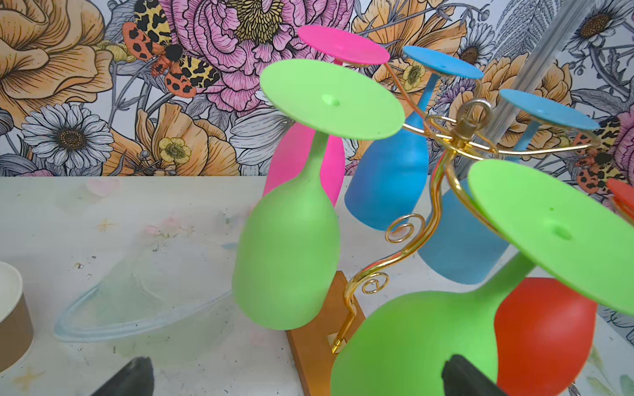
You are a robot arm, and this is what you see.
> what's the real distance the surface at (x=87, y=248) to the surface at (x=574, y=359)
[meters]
~0.553 metres
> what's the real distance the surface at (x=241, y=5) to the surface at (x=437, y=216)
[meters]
~0.437 metres
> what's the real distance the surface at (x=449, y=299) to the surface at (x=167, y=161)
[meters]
~0.585 metres
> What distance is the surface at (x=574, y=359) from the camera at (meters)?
~0.204 metres
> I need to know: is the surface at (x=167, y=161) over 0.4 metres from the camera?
yep
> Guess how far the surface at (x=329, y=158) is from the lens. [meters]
~0.280 metres
